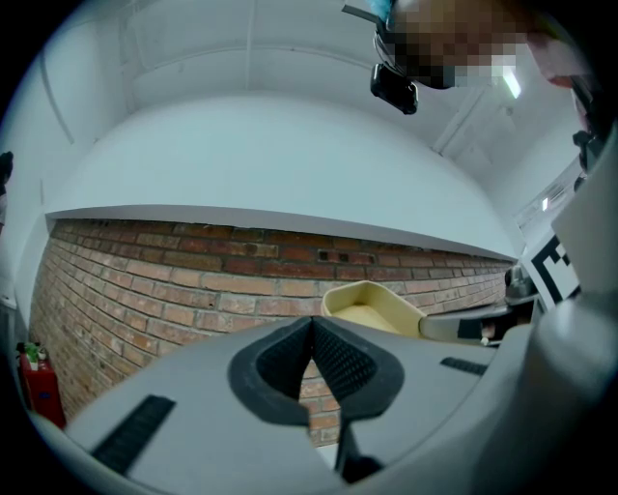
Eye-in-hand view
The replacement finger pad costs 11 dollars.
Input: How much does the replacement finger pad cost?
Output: The replacement finger pad costs 11 dollars.
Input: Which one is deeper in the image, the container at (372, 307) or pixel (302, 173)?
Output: That's pixel (302, 173).
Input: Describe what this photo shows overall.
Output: This is a wide fisheye view past a grey gripper with black textured fingers. Behind it are a brick-patterned surface, white walls and a pale yellow open container, with a red object at the lower left. Part of a person with a blurred face is visible at the top.
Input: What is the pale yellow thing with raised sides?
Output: It is an open container, like a tray or bin.
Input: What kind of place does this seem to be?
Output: An indoor room with white walls
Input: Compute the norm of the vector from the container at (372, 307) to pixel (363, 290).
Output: Looks like 3.0 cm.
